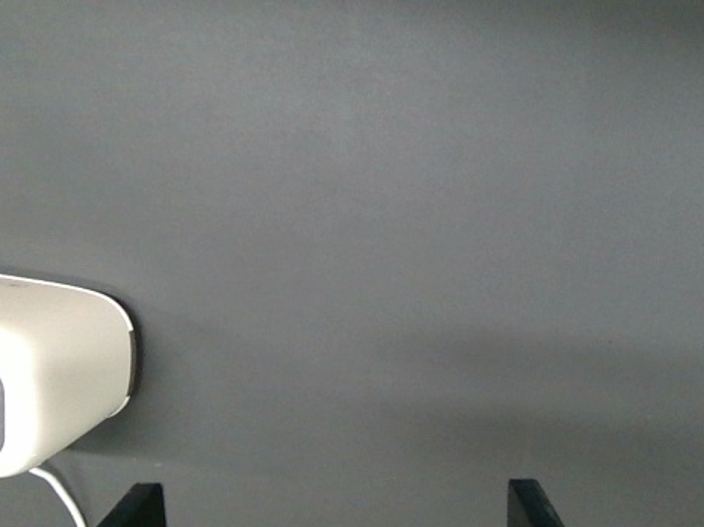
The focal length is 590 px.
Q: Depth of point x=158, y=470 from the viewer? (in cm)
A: 62.0 centimeters
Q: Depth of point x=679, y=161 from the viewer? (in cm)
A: 51.1 centimeters
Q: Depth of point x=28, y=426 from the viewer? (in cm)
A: 45.3 centimeters
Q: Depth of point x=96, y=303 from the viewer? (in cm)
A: 56.8 centimeters
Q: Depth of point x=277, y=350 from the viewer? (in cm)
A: 58.4 centimeters
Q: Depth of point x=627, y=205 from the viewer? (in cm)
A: 52.2 centimeters
